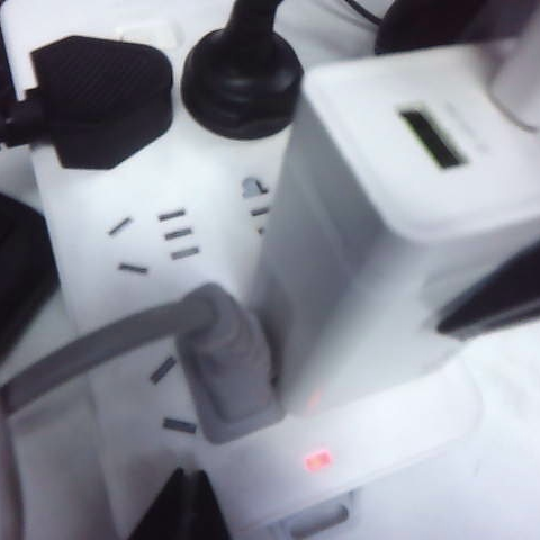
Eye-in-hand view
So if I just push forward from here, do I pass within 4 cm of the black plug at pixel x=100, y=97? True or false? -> false
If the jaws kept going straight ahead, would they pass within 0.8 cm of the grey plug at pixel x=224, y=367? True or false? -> false
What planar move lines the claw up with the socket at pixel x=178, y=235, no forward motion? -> 0.8 cm to the left, 2.0 cm up
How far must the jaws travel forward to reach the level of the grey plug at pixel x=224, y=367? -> 0.9 cm
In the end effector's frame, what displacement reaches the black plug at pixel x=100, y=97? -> 2.9 cm to the left, 5.4 cm up, 7.7 cm forward
